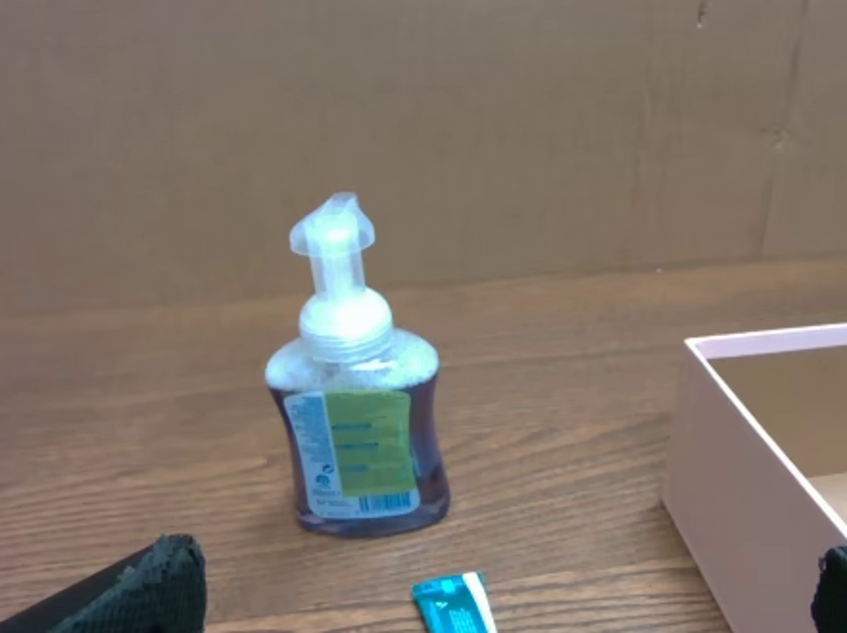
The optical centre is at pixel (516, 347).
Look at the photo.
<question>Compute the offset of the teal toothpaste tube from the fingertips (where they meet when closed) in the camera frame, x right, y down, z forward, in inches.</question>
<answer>-1.1, 3.2, 7.5</answer>
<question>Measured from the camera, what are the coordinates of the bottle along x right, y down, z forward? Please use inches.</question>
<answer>-2.9, 0.4, 11.0</answer>
